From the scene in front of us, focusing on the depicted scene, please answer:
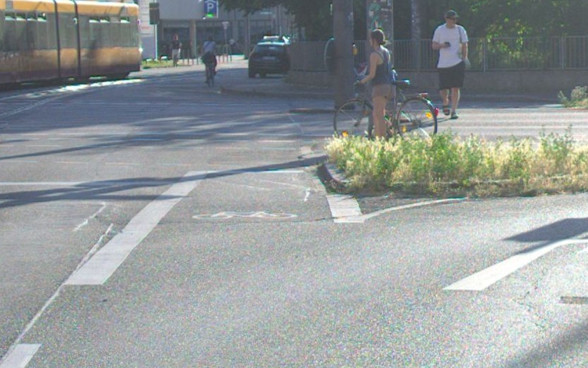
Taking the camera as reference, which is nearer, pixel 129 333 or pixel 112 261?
pixel 129 333

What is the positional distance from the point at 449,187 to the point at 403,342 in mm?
10690

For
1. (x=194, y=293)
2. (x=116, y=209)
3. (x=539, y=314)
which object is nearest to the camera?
(x=539, y=314)

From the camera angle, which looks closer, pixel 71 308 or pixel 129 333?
pixel 129 333

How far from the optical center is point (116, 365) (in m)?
11.4

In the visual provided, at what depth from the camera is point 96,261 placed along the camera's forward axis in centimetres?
1670

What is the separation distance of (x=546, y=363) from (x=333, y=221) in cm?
870

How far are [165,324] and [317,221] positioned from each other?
7.18 m

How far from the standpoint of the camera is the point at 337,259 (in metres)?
16.7

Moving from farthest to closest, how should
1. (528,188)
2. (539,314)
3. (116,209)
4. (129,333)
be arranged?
(528,188) > (116,209) > (539,314) > (129,333)

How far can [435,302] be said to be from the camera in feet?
46.3

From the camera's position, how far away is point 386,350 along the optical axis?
12123 mm

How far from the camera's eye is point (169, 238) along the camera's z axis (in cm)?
1851

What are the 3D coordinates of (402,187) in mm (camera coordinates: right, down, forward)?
(1060, 35, 23317)

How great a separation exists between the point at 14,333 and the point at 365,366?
225 cm

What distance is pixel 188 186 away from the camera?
25.1 metres

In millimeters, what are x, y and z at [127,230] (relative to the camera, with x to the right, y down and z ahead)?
(-1348, 372, 19578)

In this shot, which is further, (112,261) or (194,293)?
(112,261)

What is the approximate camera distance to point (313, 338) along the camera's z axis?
12.5 meters

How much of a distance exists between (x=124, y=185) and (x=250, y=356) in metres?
13.7

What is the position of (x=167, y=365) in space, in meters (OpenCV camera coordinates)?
(-0.60, 0.86, 11.57)

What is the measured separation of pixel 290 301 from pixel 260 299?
23 cm

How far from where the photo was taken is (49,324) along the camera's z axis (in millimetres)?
13108
